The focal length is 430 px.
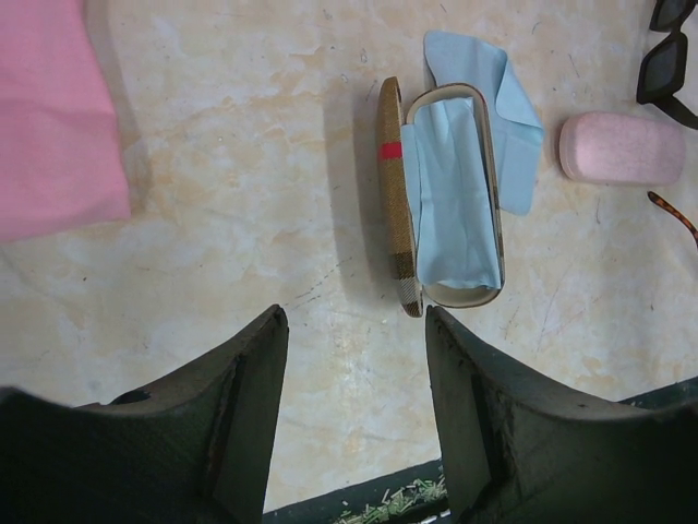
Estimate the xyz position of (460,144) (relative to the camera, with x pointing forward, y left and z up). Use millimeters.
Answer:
(299, -75, 83)

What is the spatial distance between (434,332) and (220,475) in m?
0.07

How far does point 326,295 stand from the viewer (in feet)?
0.98

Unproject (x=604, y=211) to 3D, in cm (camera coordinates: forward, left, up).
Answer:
(41.8, -24.8, 5.1)

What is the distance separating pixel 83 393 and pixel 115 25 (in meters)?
0.21

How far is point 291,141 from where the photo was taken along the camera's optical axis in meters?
0.29

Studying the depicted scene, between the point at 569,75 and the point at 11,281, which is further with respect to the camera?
the point at 569,75

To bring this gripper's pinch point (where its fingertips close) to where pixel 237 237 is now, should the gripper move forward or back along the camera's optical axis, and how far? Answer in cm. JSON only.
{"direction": "forward", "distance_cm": 12.5}

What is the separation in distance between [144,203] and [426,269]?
0.636 ft

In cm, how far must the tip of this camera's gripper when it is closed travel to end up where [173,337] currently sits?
15.7

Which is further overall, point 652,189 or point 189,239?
point 652,189

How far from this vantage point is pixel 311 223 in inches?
11.60

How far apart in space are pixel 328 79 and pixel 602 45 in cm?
30.8

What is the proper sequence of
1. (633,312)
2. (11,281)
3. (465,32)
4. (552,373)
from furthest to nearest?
1. (633,312)
2. (552,373)
3. (465,32)
4. (11,281)

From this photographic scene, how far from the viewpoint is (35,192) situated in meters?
0.21

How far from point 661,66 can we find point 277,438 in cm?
49.8

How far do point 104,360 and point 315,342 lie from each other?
128 millimetres

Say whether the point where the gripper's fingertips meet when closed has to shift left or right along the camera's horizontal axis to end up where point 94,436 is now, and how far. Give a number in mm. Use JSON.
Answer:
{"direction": "left", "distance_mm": 29}

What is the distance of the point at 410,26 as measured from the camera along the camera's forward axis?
33.3cm

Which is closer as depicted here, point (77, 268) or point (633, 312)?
point (77, 268)

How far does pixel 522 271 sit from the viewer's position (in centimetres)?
37.2

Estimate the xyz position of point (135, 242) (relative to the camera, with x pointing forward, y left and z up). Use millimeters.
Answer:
(250, 129, 12)

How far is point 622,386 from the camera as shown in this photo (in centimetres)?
42.0

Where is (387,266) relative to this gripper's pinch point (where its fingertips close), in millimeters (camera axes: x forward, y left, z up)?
(168, -24, 16)

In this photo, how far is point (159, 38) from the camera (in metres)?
0.26

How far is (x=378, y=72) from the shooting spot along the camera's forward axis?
320 mm

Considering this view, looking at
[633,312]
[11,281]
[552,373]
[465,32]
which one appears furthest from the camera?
[633,312]
